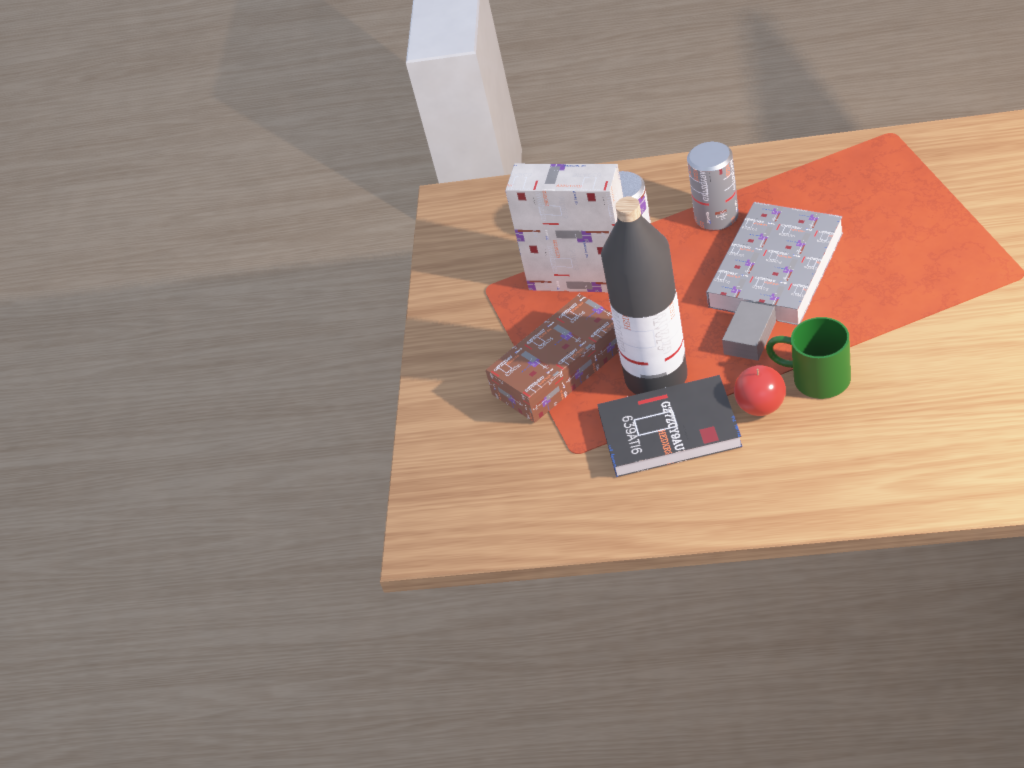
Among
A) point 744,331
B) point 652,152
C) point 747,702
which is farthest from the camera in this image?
point 652,152

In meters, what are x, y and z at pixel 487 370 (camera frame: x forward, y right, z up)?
(2.201, -0.034, 0.019)

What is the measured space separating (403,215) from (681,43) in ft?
2.957

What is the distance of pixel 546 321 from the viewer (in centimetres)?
224.6

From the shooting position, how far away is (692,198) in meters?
2.373

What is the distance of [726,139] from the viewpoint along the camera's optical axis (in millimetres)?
3890

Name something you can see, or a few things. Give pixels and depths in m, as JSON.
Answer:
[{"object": "box", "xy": [563, 222], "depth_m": 2.254}, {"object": "bottle", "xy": [643, 301], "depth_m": 2.048}]

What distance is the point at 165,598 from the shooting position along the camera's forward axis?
126.84 inches

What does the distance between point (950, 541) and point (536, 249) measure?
2.366 feet

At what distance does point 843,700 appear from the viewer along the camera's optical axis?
2789 millimetres

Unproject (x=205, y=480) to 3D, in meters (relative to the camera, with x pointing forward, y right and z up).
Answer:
(3.425, -0.657, -0.207)

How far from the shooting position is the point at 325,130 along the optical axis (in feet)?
13.821

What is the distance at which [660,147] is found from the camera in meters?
3.915

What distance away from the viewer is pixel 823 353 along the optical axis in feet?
7.104

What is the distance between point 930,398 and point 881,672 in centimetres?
87.4

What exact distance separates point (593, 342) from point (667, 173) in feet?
1.401

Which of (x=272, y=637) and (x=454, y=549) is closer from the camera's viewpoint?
(x=454, y=549)

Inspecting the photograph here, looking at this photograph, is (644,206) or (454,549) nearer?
(454,549)
